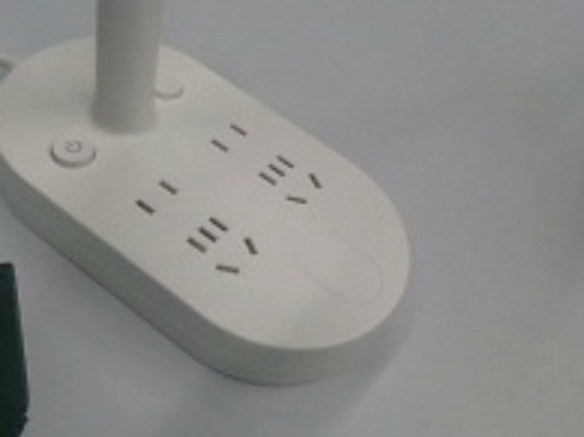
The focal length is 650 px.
Depth-wise, how much farther is the spot at pixel <513, 46> than the round button located at <67, 154>? Answer in a sentence.
Answer: The spot at pixel <513, 46> is 18.0 centimeters farther back.
what depth is the spot at pixel <390, 76> at
Answer in a sentence.
Answer: The spot at pixel <390, 76> sits about 36.7 centimeters away.
Estimate depth: the spot at pixel <522, 160>. Answer in a sentence.
Answer: Its depth is about 35.0 centimeters.
how far away is the spot at pixel <525, 270> from the camera in this shot
Tell me briefly.
Answer: Close to 30.3 centimeters.
How far away from the viewer does the spot at pixel <465, 357> sit? Answer in a sentence.
Answer: Its depth is about 26.5 centimeters.
Judge whether the spot at pixel <235, 402> lies more than 40 centimeters away from the camera.
Answer: no
Distance of the spot at pixel <522, 360> from the lens? Tell me briefly.
Answer: Somewhere near 27.1 centimeters.
Next, the distance between the round button located at <67, 154> and the spot at pixel <522, 360>. Tell me briefly.
Answer: Looks like 19.9 centimeters.
